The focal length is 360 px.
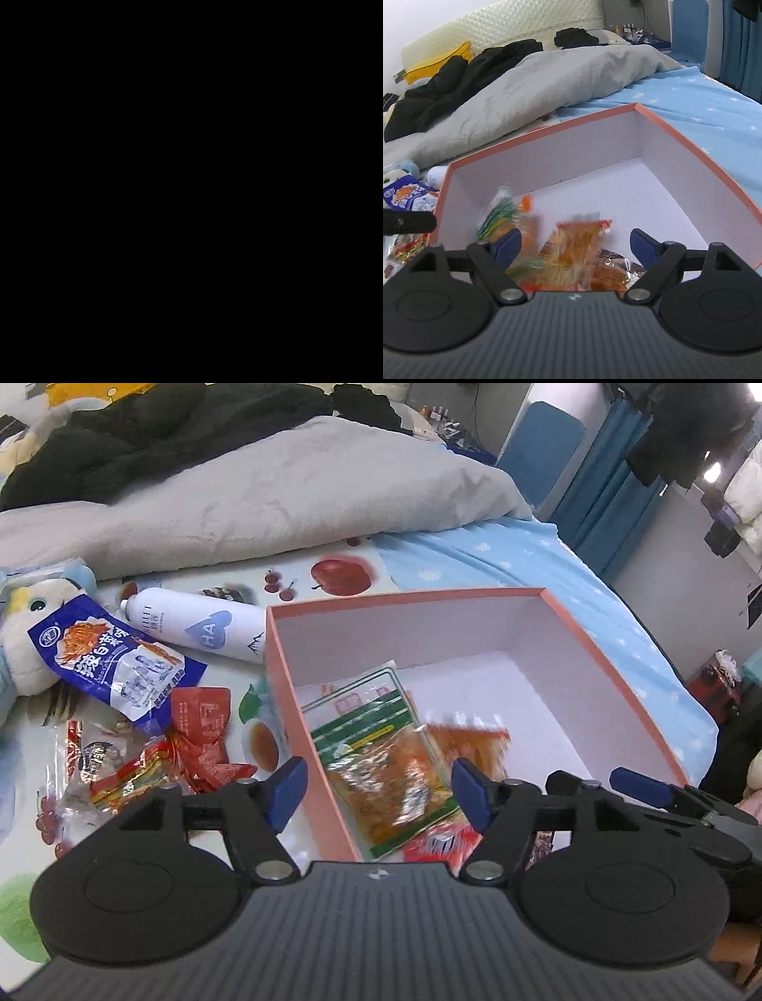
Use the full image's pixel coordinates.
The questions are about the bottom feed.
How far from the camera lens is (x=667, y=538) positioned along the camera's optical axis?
4.943 ft

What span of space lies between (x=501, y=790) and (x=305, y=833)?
22.0 cm

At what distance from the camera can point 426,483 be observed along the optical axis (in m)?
0.546

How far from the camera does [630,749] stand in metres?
0.322

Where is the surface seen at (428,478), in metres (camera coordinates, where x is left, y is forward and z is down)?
(-0.084, 0.552, -0.354)

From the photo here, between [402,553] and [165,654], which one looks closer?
[165,654]

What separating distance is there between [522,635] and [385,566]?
0.229 meters

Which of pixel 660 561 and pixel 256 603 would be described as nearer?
pixel 256 603

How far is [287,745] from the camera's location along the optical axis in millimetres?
292

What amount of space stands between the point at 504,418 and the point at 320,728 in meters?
1.913

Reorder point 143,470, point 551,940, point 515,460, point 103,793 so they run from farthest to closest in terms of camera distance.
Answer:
point 515,460, point 143,470, point 103,793, point 551,940

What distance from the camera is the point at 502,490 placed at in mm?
683

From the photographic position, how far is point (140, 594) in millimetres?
319

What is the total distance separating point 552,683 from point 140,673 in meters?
0.463

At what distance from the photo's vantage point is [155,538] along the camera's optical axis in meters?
0.364

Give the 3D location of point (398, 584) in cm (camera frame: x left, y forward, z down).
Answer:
(-2.5, 51.0, -14.0)

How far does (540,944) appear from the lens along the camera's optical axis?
0.039 metres
